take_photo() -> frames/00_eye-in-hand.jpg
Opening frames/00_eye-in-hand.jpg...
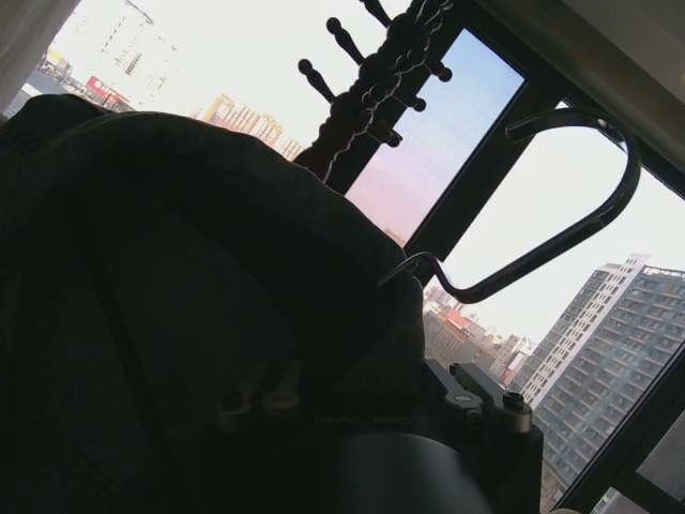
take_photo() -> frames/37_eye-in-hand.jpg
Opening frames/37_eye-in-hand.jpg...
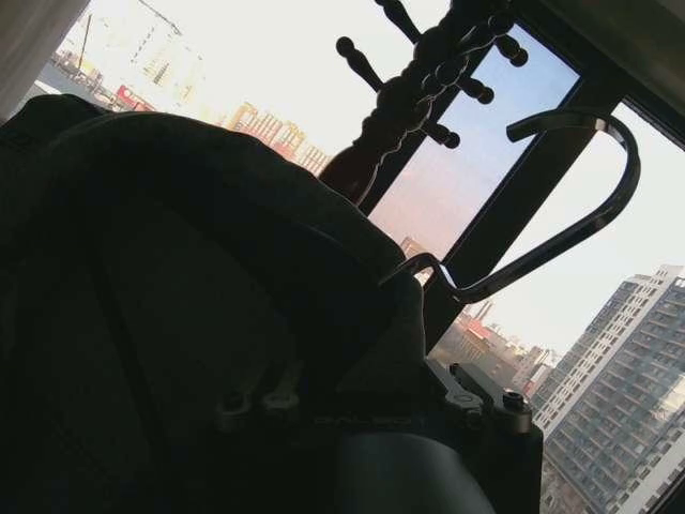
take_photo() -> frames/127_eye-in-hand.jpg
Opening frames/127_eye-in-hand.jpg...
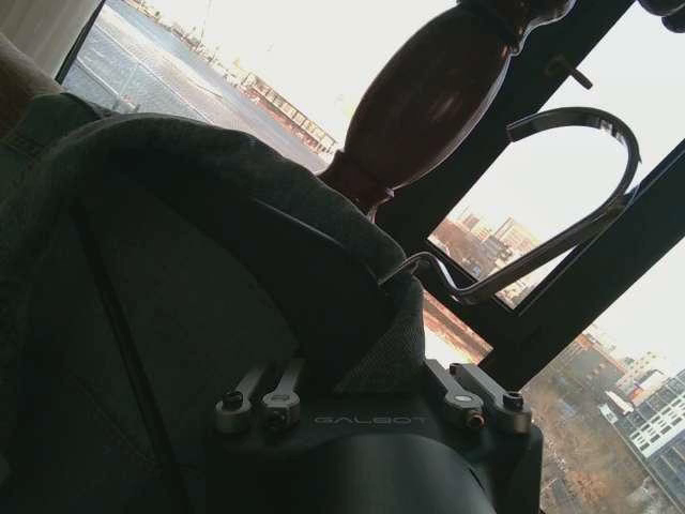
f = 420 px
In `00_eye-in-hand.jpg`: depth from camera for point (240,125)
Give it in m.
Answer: 1.3 meters.
